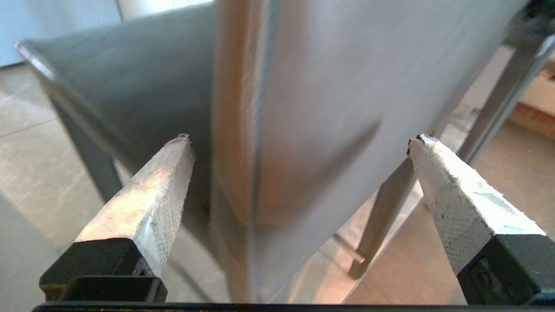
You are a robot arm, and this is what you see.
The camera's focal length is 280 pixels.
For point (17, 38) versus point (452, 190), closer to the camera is point (452, 190).
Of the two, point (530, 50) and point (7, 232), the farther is point (7, 232).
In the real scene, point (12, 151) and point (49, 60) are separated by 93 cm, point to point.
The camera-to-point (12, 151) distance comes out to 96 cm.
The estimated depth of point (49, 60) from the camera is 31 cm.
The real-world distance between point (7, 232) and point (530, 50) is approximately 128 cm.
